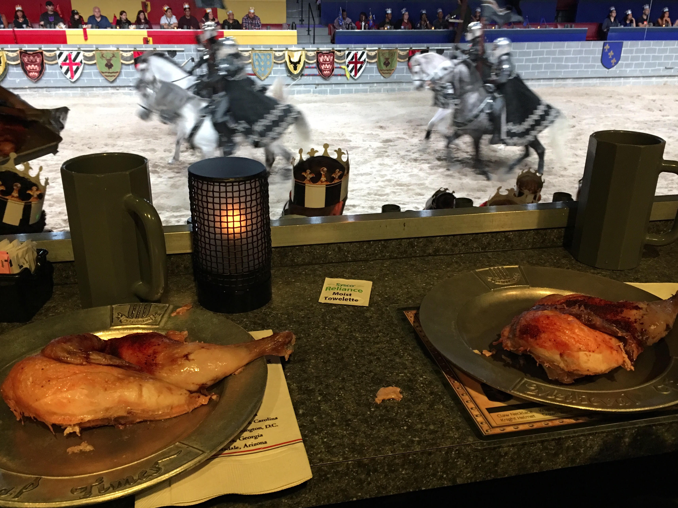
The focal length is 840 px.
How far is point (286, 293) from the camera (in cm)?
246.6
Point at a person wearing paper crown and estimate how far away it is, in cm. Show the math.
Location: (318, 184)
Edge pixels: (302, 215), (338, 148)
Size in pixels = √((338 − 302)² + (215 − 148)²) = 76 px
True size ≈ 28.5 cm
Depth = focal length × true size / size in pixels = 840 × 28.5 / 76 = 315.0 cm
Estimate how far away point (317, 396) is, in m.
2.037
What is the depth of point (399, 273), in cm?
259.4
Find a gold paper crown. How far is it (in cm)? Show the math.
Location: (325, 154)
Edge pixels: (299, 153), (348, 156)
Size in pixels = √((348 − 299)² + (156 − 153)²) = 49 px
True size ≈ 18.5 cm
Depth = focal length × true size / size in pixels = 840 × 18.5 / 49 = 317.1 cm
